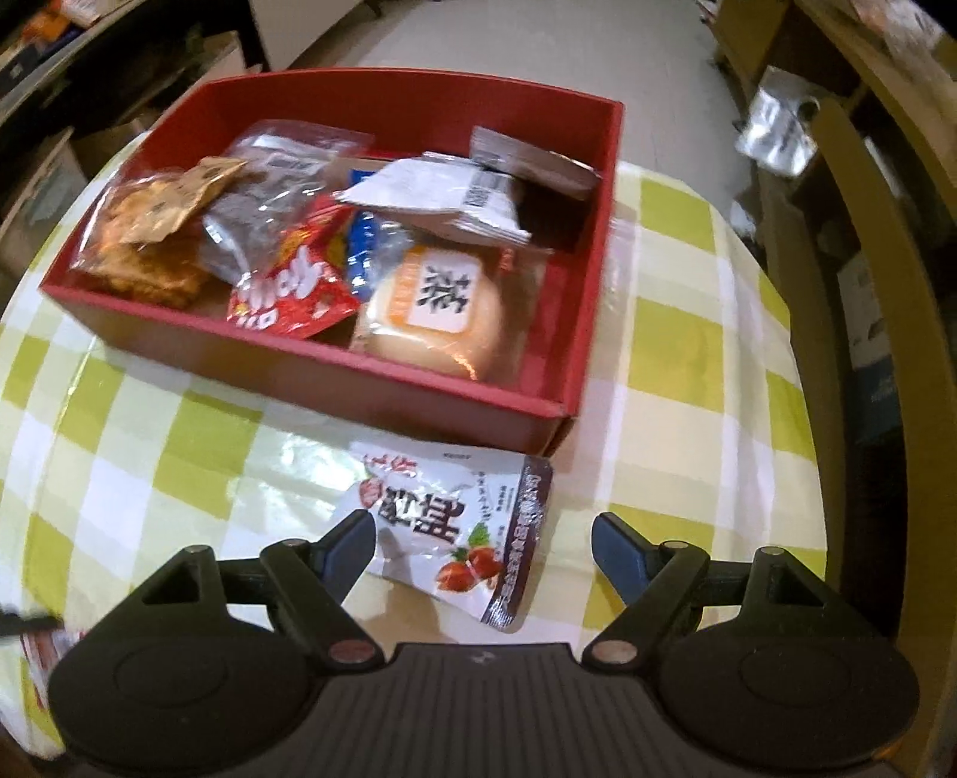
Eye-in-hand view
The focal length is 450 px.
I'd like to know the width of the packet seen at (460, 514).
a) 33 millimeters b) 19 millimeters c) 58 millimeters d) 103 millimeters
c) 58 millimeters

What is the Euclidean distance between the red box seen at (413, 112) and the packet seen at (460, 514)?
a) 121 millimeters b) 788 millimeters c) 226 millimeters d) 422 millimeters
c) 226 millimeters

